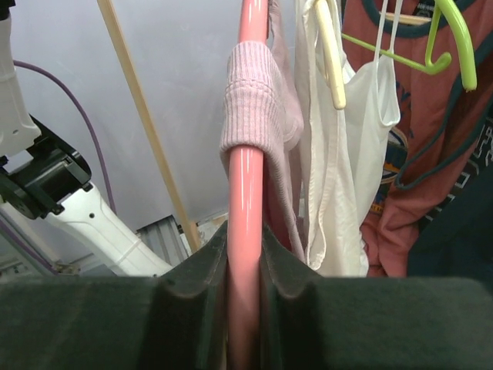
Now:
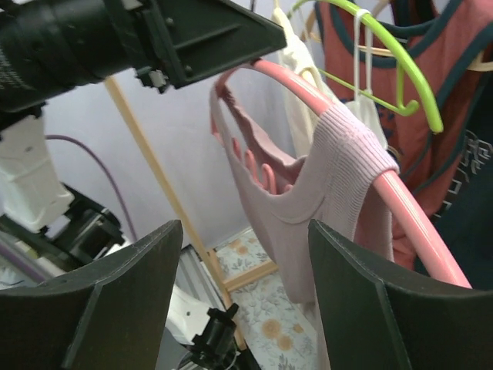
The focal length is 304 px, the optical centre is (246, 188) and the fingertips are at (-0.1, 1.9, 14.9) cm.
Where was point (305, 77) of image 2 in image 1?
[319, 7]
